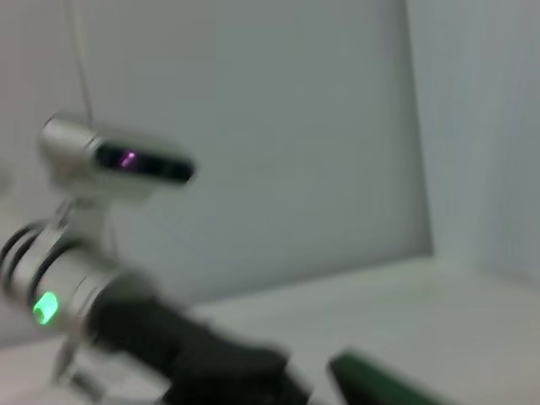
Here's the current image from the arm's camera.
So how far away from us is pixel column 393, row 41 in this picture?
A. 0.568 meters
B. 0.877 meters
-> B
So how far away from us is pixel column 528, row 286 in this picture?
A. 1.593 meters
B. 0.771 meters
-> B
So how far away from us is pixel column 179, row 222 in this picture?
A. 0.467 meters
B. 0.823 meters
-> B
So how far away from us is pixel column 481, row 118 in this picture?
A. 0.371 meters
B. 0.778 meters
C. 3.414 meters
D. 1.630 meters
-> B
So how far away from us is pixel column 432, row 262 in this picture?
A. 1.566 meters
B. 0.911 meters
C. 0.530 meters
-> B
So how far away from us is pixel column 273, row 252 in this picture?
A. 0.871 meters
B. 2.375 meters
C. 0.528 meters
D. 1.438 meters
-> A
